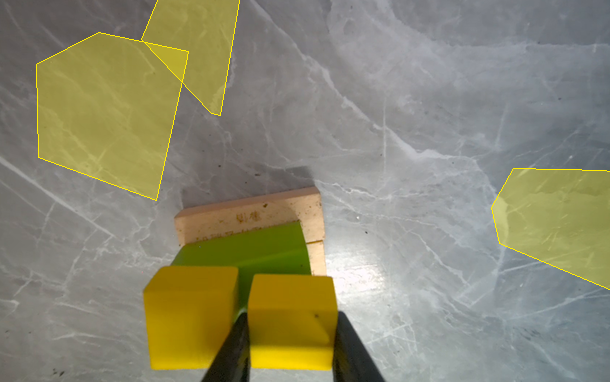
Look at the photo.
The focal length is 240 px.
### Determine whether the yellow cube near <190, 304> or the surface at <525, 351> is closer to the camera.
yellow cube near <190, 304>

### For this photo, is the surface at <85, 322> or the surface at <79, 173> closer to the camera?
surface at <79, 173>

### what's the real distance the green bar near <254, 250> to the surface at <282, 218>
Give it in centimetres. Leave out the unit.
2.5

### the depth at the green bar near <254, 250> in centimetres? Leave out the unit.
10.6

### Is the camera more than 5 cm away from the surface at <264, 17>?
yes

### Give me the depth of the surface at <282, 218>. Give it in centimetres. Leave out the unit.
12.6

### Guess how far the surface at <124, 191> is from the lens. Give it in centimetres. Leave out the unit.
12.6

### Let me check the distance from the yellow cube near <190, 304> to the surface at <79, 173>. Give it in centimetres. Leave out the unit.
9.7

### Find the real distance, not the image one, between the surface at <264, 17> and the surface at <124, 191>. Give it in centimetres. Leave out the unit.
11.0

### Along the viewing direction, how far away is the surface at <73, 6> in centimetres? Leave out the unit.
10.3

